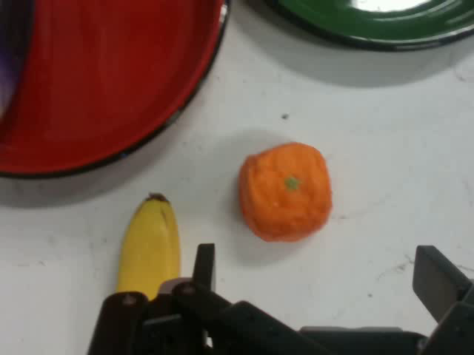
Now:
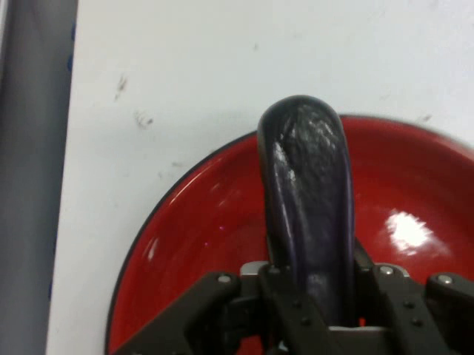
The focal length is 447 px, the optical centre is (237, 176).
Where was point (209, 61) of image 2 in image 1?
out of view
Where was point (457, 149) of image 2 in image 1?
out of view
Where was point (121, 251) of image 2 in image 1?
out of view
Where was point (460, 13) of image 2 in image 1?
out of view
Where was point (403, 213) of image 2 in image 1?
out of view
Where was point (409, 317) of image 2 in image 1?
on the gripper
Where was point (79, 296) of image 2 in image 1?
out of view
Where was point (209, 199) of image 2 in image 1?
out of view
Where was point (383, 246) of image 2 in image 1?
out of view
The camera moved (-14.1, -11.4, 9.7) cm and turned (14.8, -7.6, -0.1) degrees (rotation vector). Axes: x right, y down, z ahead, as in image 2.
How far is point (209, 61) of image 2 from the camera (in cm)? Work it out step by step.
In image 1: out of view, so can't triangulate
Depth ≈ 34.0 cm
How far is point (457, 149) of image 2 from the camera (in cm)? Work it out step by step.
In image 1: out of view, so can't triangulate
Depth ≈ 24.9 cm
